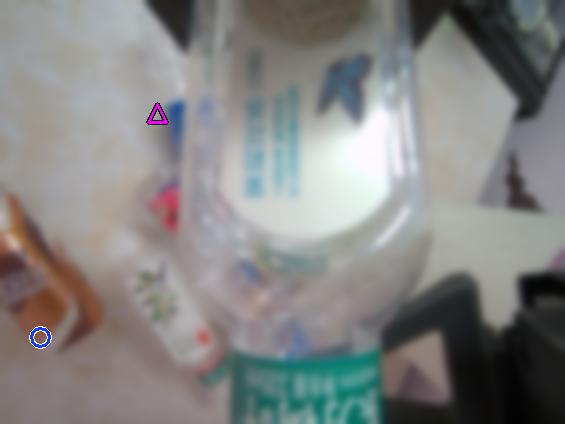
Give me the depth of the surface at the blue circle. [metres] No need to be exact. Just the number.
0.26
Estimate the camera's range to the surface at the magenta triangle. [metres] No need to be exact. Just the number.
0.32
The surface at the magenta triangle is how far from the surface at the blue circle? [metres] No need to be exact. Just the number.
0.23
